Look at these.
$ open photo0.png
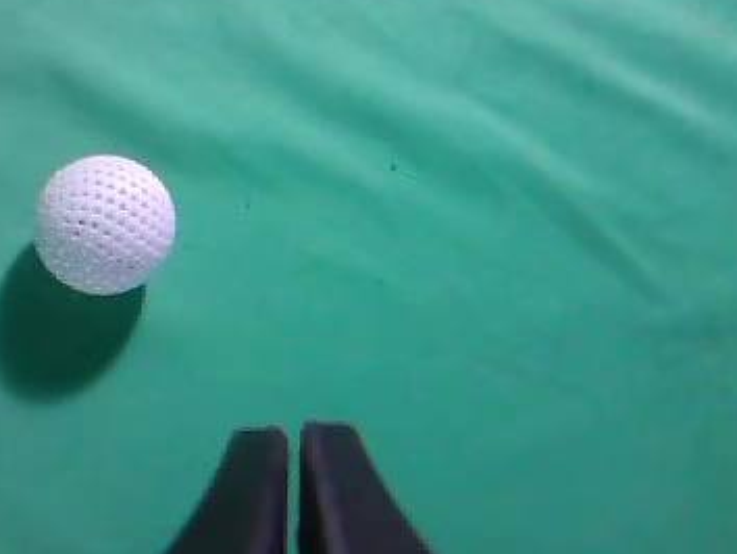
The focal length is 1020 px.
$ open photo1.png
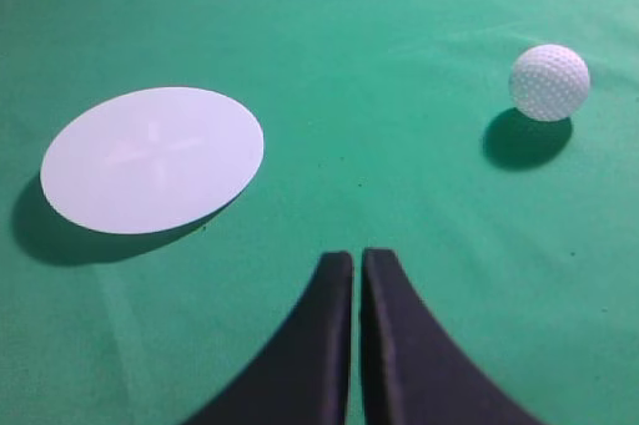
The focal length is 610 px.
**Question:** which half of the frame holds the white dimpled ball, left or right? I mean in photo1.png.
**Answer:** right

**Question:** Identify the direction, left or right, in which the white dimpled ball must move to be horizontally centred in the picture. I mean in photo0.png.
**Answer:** right

